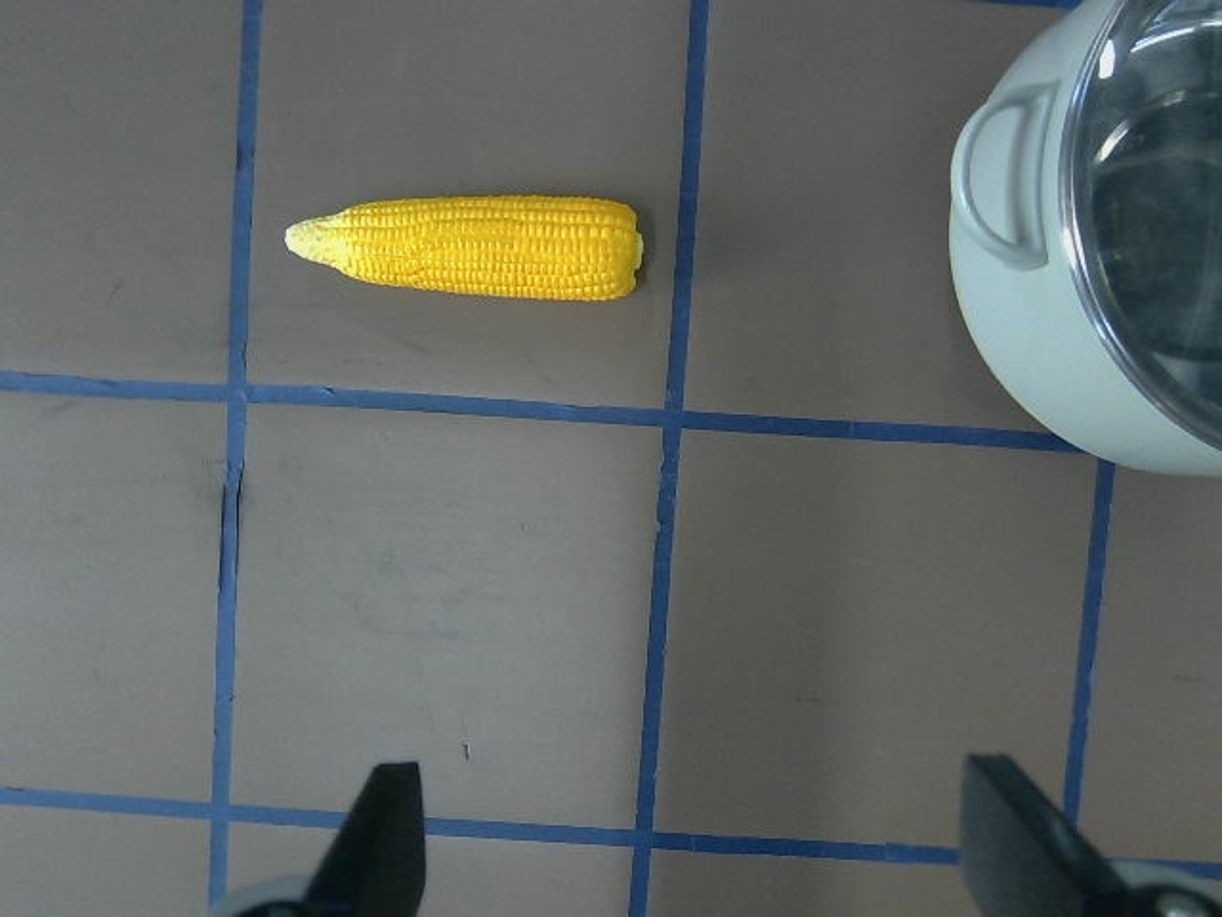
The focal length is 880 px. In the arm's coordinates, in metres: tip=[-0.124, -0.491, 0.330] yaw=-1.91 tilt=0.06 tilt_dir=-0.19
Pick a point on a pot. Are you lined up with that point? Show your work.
Pot: pixel (1089, 161)
Where the gripper would land: (644, 537)
Offset right in the picture ≈ 0.172 m
Offset up in the picture ≈ 0.164 m
Picture right, in the arm's axes = (cos(yaw), sin(yaw)) = (cos(-1.91), sin(-1.91)) = (-0.333, -0.943)
Picture up, in the arm's axes = (-sin(yaw), cos(yaw)) = (0.943, -0.333)
Move = offset right × picture right + offset up × picture up = 0.172 × (-0.333, -0.943) + 0.164 × (0.943, -0.333) = (0.097, -0.217) m
Target = tip + move = (-0.124, -0.491) + (0.097, -0.217) = (-0.027, -0.708) m
Distance to move = √(0.097² + (-0.217)²) = 0.238 m
Lined up (within 0.02 m)? 0.238 ≥ 0.02, so no
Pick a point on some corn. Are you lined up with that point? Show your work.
Corn: pixel (537, 247)
Where the gripper would land: (644, 537)
Offset right in the picture ≈ -0.052 m
Offset up in the picture ≈ 0.150 m
Picture right, in the arm's axes = (cos(yaw), sin(yaw)) = (cos(-1.91), sin(-1.91)) = (-0.333, -0.943)
Picture up, in the arm's axes = (-sin(yaw), cos(yaw)) = (0.943, -0.333)
Move = offset right × picture right + offset up × picture up = -0.052 × (-0.333, -0.943) + 0.150 × (0.943, -0.333) = (0.159, -0.001) m
Target = tip + move = (-0.124, -0.491) + (0.159, -0.001) = (0.035, -0.492) m
Distance to move = √(0.159² + (-0.001)²) = 0.159 m
Lined up (within 0.02 m)? 0.159 ≥ 0.02, so no
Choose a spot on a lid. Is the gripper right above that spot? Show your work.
Lid: pixel (1142, 128)
Where the gripper would land: (644, 537)
Offset right in the picture ≈ 0.245 m
Offset up in the picture ≈ 0.205 m
Picture right, in the arm's axes = (cos(yaw), sin(yaw)) = (cos(-1.91), sin(-1.91)) = (-0.333, -0.943)
Picture up, in the arm's axes = (-sin(yaw), cos(yaw)) = (0.943, -0.333)
Move = offset right × picture right + offset up × picture up = 0.245 × (-0.333, -0.943) + 0.205 × (0.943, -0.333) = (0.112, -0.299) m
Target = tip + move = (-0.124, -0.491) + (0.112, -0.299) = (-0.012, -0.790) m
Distance to move = √(0.112² + (-0.299)²) = 0.319 m
Lined up (within 0.02 m)? 0.319 ≥ 0.02, so no
